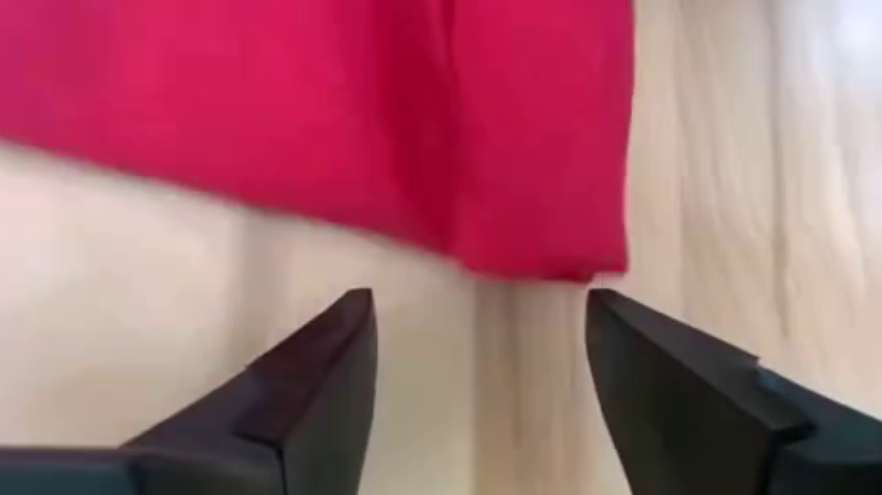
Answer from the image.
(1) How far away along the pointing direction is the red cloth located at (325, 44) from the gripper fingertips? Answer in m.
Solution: around 0.043 metres
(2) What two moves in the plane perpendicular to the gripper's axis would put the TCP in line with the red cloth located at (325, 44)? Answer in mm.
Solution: 32 millimetres to the left, 46 millimetres up
